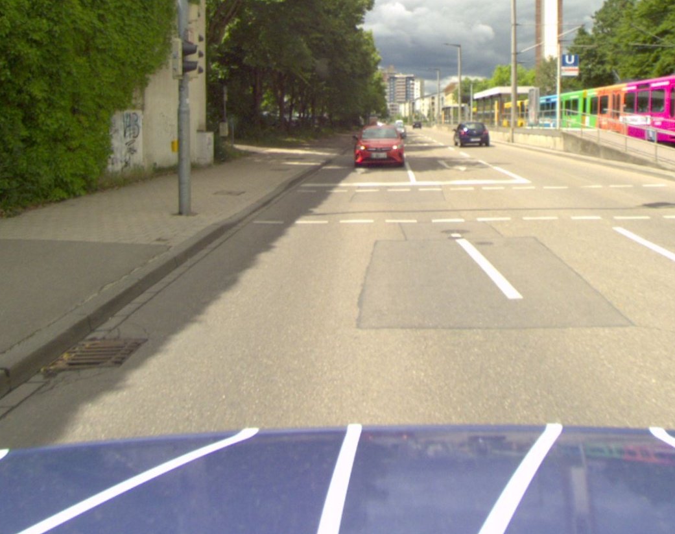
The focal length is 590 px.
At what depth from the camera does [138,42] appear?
42.8 feet

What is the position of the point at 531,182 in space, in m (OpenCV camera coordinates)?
(5.01, -2.19, 14.93)

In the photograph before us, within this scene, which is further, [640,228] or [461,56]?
[461,56]

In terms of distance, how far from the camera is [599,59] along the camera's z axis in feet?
152

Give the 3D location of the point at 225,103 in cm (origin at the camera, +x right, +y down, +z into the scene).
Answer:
(-573, -835, 2938)

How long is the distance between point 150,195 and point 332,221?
4577 millimetres

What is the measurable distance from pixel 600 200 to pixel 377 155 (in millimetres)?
9747

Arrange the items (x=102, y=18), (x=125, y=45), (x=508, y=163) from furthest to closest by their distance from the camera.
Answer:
(x=508, y=163)
(x=125, y=45)
(x=102, y=18)

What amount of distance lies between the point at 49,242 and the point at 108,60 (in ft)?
18.2

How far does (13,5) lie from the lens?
899 cm

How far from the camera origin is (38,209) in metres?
10.0

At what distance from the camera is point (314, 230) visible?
9374 mm

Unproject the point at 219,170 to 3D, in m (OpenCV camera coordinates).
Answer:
(-3.65, -3.03, 18.26)

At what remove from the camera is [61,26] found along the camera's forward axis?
9.58 metres

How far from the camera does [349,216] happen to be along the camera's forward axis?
10.5m

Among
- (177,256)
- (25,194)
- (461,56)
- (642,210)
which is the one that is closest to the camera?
(177,256)

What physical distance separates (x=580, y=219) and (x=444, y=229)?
7.80ft

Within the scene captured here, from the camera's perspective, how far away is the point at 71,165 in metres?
10.7

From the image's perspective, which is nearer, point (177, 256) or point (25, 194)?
point (177, 256)

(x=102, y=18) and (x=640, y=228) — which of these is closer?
(x=640, y=228)

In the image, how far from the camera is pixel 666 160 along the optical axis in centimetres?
1658

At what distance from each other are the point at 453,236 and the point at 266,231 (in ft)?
9.49

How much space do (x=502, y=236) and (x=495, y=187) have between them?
590cm
